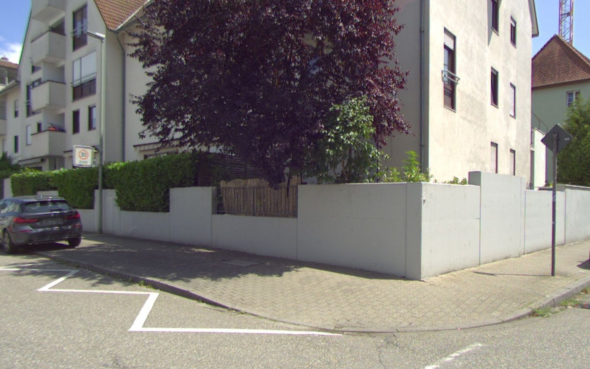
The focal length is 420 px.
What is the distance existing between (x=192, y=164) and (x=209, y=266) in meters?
4.23

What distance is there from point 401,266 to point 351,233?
4.00 ft

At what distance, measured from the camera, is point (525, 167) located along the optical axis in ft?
63.8

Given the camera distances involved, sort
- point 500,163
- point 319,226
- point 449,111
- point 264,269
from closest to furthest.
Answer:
point 264,269 < point 319,226 < point 449,111 < point 500,163

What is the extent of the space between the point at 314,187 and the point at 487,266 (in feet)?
13.0

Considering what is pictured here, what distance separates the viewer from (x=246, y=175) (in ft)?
43.9

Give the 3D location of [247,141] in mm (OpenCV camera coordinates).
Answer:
(-964, -855, 8713)

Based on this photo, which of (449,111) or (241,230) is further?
(449,111)

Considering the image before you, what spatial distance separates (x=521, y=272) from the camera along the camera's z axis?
326 inches

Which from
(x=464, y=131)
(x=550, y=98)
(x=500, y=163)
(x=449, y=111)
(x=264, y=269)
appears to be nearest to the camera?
(x=264, y=269)

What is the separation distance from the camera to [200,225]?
11.7m

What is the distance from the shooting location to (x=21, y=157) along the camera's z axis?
29220mm

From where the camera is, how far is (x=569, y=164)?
19.7 metres

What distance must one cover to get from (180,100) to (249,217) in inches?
130

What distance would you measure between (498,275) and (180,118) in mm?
7226

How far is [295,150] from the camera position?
27.1 feet

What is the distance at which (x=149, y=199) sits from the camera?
517 inches

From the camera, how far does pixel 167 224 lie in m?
12.7

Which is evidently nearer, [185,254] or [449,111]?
[185,254]

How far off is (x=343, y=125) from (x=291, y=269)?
9.28 feet

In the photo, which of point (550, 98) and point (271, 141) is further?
point (550, 98)

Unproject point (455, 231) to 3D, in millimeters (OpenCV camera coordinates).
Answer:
(3205, 901, 8468)

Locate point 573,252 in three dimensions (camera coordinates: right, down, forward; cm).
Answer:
(767, 181, 1176)
